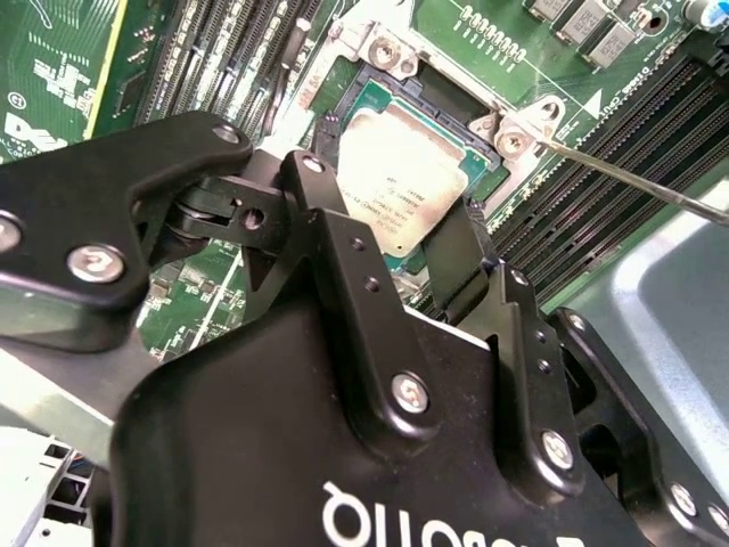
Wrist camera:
Q: depth of the surface at (427, 399)
(Unit: millimetres) Tell me briefly.
A: Looks like 68 millimetres.
Q: the depth at the surface at (285, 260), in millimetres? Tell me briefly.
A: It's roughly 104 millimetres from the lens.
Q: Length of the straight line joining the surface at (354, 73) and the surface at (115, 152), in millimetres? Tell me briefly.
A: Somewhere around 73 millimetres.
Q: farther from camera: the surface at (638, 204) or the surface at (157, 207)? Tell me briefly.
A: The surface at (638, 204) is deeper.
Q: How far is the surface at (285, 260) located from the surface at (427, 399), in millimetres? Tell me briefly.
A: 50 millimetres or so.
Q: Give the depth of the surface at (115, 152) relative to the camera. (Unit: millimetres) Tell me briefly.
A: Its depth is about 81 millimetres.
Q: Can you measure the surface at (680, 499) to the surface at (157, 207), in millimetres? Tell me briefly.
A: Around 114 millimetres.
